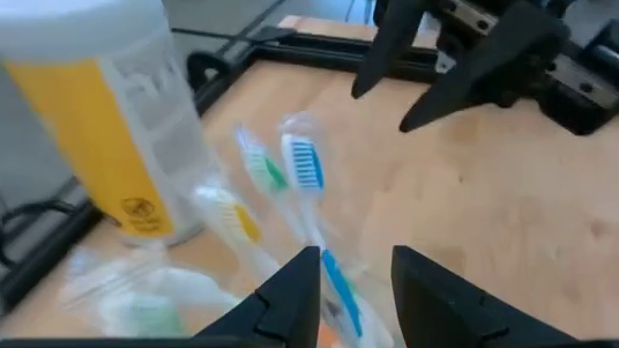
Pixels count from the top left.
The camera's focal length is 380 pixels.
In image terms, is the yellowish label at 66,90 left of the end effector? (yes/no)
Yes
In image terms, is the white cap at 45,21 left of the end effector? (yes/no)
Yes
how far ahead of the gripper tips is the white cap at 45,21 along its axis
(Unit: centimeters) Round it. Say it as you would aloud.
Thirteen centimetres
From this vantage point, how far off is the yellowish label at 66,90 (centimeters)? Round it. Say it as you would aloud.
Twenty-three centimetres
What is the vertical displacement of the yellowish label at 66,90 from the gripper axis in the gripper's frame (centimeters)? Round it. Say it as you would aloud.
Four centimetres up
